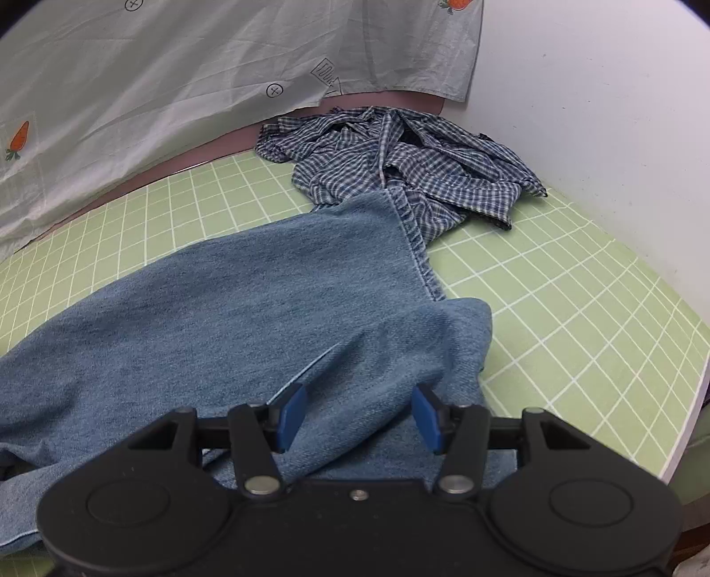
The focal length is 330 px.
In the real scene, pixel (569, 344) and pixel (388, 173) are separated by 264 millimetres, point to point.
The camera sees pixel (388, 173) at a depth of 358 millimetres.
The estimated depth of pixel (278, 97) from the camera is 455 millimetres.
